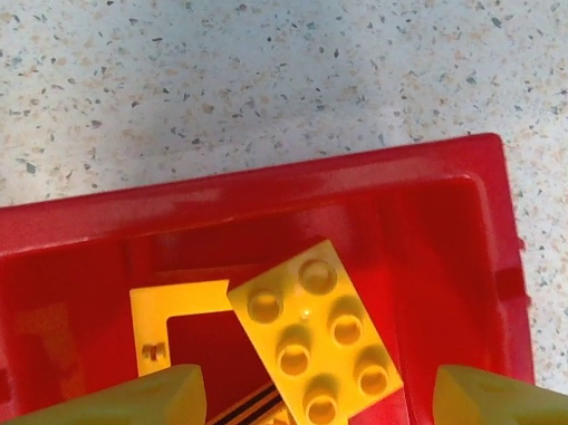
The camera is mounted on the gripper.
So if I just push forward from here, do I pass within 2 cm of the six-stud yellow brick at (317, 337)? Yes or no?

yes

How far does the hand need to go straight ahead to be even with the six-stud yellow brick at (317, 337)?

25 mm

